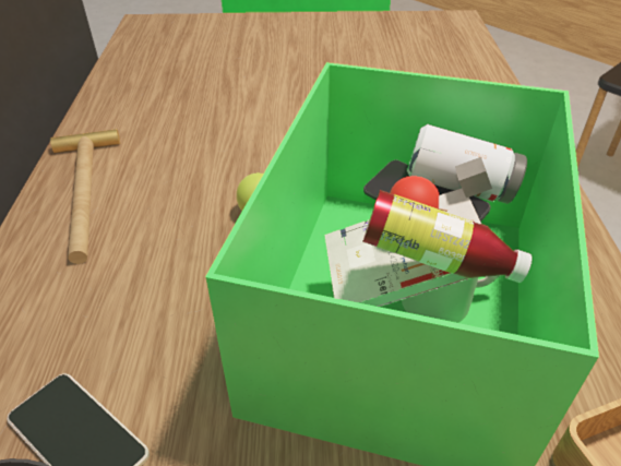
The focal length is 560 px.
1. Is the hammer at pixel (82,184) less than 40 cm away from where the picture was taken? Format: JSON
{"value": false}
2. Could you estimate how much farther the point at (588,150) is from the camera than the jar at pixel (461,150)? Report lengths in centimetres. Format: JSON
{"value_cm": 163.3}
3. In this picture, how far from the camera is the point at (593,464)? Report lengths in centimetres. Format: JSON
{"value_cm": 50.6}
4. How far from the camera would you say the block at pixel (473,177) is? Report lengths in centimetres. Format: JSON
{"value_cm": 62.8}
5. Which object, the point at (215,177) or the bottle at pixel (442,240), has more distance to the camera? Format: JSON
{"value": "point at (215,177)"}
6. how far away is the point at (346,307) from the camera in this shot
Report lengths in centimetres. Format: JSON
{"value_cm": 43.4}
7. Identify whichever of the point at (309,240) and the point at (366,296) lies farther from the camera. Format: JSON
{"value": "point at (309,240)"}
